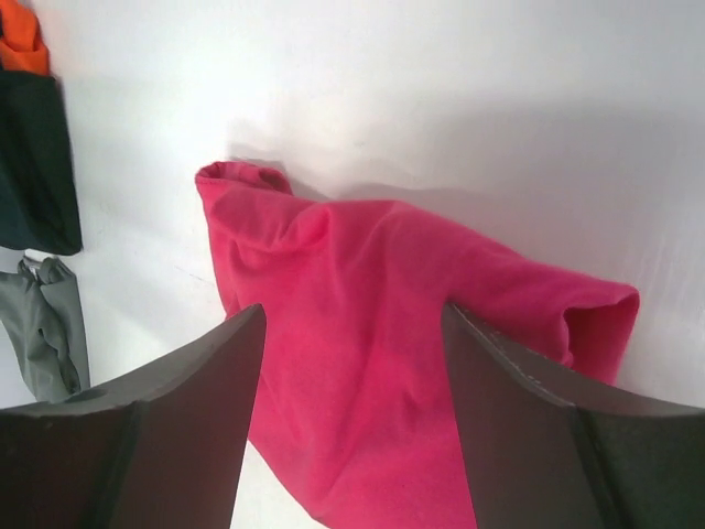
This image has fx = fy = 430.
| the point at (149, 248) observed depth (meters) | 0.384 |
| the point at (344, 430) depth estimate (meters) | 0.203 |
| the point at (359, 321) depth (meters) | 0.188 |
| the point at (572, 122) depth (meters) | 0.163 |
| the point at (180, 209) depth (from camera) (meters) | 0.342 |
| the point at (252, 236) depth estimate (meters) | 0.231 |
